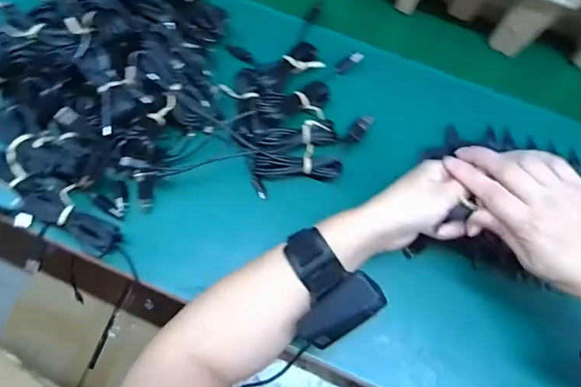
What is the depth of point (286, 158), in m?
0.44
